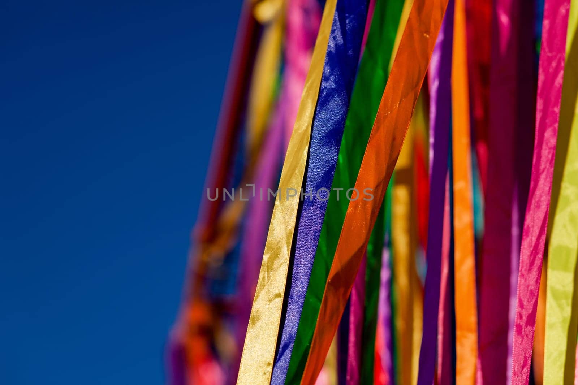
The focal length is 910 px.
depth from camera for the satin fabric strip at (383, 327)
Close to 106.5 cm.
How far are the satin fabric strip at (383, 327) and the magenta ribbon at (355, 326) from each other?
It comes to 7.9 cm.
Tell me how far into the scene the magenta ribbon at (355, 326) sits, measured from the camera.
Maybe 99.6 cm.
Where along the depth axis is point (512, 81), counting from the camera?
The camera is 99.4 cm from point (512, 81).
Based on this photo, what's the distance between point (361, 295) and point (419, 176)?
About 17.1 cm, straight-line.
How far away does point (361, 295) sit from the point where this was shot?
Maybe 101.8 cm.
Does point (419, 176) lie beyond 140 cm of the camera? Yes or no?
no
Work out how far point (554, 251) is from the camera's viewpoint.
About 87.2 cm.
